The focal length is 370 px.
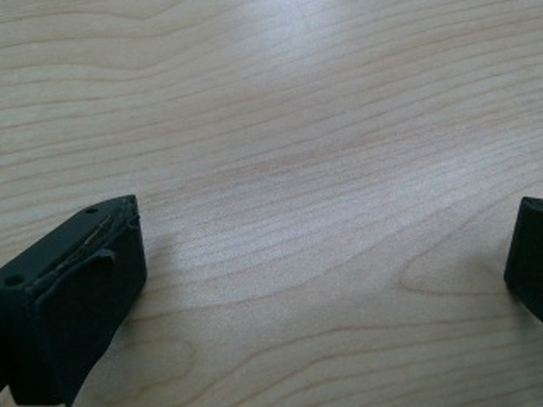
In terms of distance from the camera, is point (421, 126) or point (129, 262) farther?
point (421, 126)

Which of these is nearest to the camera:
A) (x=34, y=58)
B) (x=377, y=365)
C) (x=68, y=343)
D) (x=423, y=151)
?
(x=68, y=343)

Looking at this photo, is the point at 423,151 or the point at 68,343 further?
the point at 423,151

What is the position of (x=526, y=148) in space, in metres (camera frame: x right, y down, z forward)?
(0.078, -0.017, 0.108)

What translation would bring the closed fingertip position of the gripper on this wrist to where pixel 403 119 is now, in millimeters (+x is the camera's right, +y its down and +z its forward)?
(27, -29, 3)

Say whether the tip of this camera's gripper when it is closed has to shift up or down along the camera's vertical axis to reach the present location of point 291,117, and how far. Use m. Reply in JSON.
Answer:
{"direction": "up", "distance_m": 0.029}

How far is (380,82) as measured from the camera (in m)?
0.121

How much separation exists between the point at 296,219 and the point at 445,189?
0.145 feet

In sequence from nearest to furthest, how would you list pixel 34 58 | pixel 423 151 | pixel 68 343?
pixel 68 343
pixel 423 151
pixel 34 58

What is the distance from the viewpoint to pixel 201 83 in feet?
0.406

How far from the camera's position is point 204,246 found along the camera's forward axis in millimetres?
101

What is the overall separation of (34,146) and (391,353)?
0.390 feet

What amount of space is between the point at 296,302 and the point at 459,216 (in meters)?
0.051

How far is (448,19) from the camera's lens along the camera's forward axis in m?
0.131

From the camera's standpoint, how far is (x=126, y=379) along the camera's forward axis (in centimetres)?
8.8

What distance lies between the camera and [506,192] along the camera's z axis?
103 millimetres

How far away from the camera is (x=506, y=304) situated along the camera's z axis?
0.091 meters

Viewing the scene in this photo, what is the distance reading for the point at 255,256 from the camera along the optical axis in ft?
0.324

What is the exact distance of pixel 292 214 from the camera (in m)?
0.103

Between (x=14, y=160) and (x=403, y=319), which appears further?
(x=14, y=160)

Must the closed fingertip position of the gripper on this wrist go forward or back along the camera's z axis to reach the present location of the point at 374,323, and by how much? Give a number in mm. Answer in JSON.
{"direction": "back", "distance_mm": 21}

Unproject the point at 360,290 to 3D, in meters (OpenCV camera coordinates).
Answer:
(0.023, 0.022, 0.094)

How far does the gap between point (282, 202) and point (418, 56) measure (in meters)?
0.072

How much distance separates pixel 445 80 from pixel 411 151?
3.2 centimetres

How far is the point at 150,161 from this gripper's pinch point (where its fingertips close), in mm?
53

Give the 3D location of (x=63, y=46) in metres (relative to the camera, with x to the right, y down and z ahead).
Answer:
(-0.074, -0.056, 0.133)

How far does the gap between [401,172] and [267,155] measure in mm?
40
